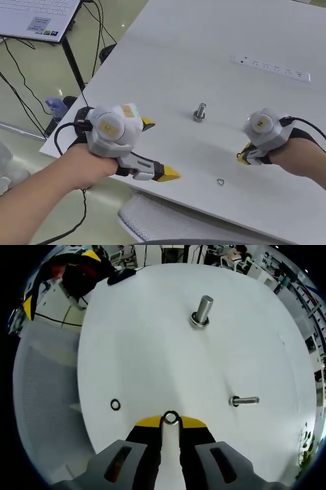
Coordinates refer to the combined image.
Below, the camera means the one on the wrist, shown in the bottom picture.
Input: Let me know the depth of the small loose washer seen at (115,404). In cm, please. Number only.
Output: 15.3
Input: delta depth the surface at (202,369) vs the small bolt seen at (244,400)? In cm, please. Number only.
Output: 4.9
Input: How distant is the small loose washer seen at (115,404) from the small bolt seen at (244,400)? In cm, please. Number only.
Output: 19.5
Input: Distance, the metal washer seen at (172,412) to the surface at (187,395)? In cm, please. Number only.
Output: 4.6
Input: What margin of depth does the large upright bolt seen at (203,310) have over the metal washer seen at (172,412)? In cm, please. Number only.
Output: 2.8
Input: Can you tell how far the surface at (198,320) is from the camera? In cm, please. Number only.
Output: 17.3
Input: what depth is the surface at (187,395) at
In cm, please. Number only.
Output: 15.7
Input: Which is closest to the camera between the surface at (118,323) and the surface at (180,409)?
Output: surface at (180,409)
